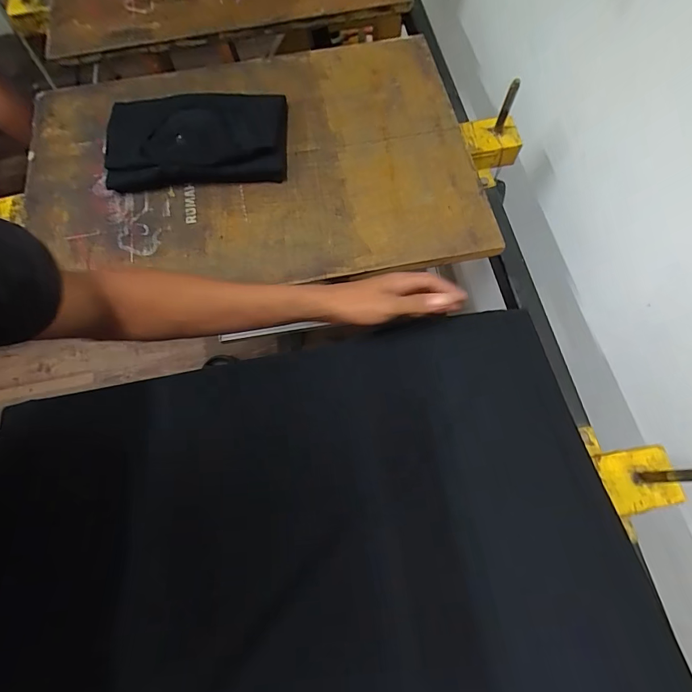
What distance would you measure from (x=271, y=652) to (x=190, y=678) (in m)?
0.074

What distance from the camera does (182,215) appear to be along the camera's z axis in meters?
0.513

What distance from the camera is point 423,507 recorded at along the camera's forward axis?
1.370 feet

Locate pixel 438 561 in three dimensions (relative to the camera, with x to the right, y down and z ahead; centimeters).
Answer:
(9.5, 22.2, 40.4)

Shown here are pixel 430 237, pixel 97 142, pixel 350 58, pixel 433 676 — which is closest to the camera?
pixel 433 676

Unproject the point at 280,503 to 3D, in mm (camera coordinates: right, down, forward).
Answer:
(-71, 172, 428)

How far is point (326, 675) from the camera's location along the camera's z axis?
370 mm

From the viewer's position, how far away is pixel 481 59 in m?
0.861

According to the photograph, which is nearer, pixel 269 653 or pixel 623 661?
pixel 623 661

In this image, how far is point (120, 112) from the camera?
0.558 meters

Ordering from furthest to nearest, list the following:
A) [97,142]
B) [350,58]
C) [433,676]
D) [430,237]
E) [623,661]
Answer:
[350,58], [97,142], [430,237], [433,676], [623,661]

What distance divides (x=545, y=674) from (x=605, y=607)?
7.9 cm

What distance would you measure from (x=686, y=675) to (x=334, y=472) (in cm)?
33.5

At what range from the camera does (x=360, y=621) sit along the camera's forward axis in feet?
1.289

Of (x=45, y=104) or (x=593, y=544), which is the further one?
(x=45, y=104)

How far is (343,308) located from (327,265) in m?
0.103

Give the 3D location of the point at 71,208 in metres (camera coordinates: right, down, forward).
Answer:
(-0.367, -0.184, 0.523)

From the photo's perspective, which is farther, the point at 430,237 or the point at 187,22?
the point at 187,22

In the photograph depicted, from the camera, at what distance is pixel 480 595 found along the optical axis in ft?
1.263

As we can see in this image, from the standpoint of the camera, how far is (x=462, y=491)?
411mm

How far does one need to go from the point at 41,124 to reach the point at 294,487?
2.087ft

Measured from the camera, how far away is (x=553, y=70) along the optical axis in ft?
3.043

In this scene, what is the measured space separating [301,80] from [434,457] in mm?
587
